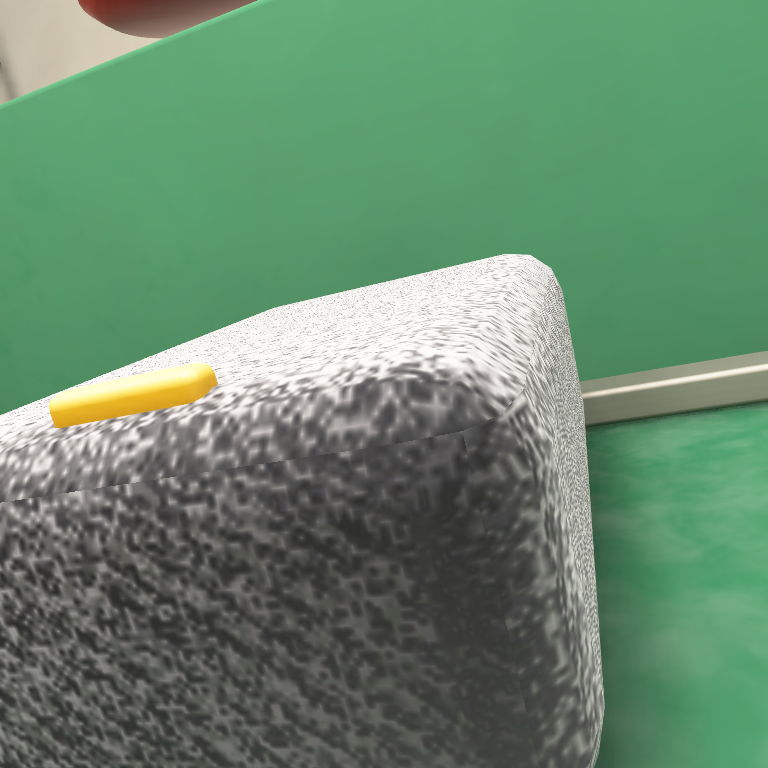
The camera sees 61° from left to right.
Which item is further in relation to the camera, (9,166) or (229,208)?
(9,166)

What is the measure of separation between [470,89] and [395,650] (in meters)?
0.65

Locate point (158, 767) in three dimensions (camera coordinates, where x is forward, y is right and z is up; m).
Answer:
(0.243, -0.084, -0.143)

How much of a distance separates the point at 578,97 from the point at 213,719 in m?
0.67

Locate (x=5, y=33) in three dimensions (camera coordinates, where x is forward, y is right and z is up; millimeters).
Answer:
(1689, -980, 908)

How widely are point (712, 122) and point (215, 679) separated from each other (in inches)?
26.94

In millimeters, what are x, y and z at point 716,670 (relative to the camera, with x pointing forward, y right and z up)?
(289, 147, -127)

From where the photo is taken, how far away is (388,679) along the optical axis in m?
0.20

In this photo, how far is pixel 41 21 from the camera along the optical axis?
1654 millimetres

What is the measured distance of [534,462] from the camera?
0.647ft

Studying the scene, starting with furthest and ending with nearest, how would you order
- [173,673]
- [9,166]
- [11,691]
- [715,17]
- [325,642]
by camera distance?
[9,166], [715,17], [11,691], [173,673], [325,642]

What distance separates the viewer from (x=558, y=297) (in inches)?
18.90

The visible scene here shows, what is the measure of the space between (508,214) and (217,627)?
61.2 centimetres

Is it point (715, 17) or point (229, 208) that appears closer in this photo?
point (715, 17)

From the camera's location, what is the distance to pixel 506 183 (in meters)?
0.72

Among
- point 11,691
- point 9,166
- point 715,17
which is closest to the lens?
point 11,691

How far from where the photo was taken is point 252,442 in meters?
0.21

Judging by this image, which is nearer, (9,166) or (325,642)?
(325,642)

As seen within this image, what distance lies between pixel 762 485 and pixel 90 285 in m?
0.83

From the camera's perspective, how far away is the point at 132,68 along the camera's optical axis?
31.45 inches

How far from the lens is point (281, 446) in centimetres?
20.1

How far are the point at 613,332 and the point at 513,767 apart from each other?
0.60 meters

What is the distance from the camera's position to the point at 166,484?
0.21 meters
